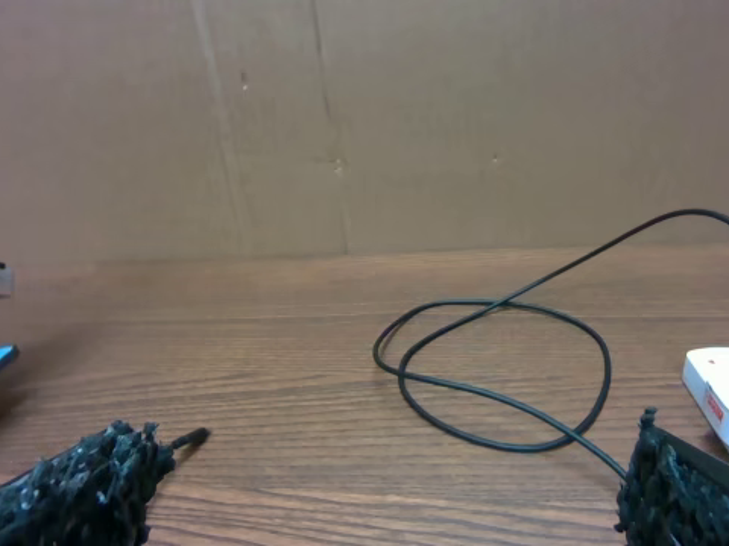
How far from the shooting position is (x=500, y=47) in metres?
0.53

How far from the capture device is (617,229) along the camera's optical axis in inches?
23.00

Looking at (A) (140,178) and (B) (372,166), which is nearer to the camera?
(B) (372,166)

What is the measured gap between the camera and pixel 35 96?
2.173ft

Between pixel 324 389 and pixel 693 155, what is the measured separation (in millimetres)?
483

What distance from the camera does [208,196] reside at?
0.67m

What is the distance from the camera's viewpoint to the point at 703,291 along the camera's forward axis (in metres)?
0.47

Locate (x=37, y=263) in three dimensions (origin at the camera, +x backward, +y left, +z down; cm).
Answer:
(-77.3, 49.5, -1.5)

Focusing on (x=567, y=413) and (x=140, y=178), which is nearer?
(x=567, y=413)

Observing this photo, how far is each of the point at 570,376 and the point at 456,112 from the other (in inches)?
13.08

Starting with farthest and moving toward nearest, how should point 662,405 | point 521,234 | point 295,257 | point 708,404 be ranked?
point 295,257 → point 521,234 → point 662,405 → point 708,404

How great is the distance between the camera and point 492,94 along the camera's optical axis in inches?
21.73

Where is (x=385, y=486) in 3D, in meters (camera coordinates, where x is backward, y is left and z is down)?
(-0.314, -0.014, 0.136)

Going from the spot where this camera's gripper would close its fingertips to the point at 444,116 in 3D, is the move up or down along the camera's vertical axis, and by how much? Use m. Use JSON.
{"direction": "up", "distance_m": 0.219}

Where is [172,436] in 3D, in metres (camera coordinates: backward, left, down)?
(-0.384, 0.146, 0.124)

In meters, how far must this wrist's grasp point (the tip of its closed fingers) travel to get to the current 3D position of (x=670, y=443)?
0.05

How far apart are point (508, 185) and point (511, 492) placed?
1.275ft

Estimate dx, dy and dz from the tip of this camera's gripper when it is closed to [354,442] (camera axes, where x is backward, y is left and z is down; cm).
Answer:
(-25.7, 1.2, 8.6)

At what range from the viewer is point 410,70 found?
0.56 meters

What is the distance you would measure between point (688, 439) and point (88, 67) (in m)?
0.74

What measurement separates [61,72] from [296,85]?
30.8cm

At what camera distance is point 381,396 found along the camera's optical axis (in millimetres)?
392

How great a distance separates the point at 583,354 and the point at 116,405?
39.9 centimetres

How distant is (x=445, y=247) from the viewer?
2.087ft

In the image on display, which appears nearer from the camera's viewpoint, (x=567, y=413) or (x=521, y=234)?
(x=567, y=413)

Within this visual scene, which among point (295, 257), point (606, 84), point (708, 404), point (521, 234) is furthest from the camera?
point (295, 257)

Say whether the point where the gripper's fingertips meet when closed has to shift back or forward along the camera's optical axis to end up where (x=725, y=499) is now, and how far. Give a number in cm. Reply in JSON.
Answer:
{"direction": "back", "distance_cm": 2.9}
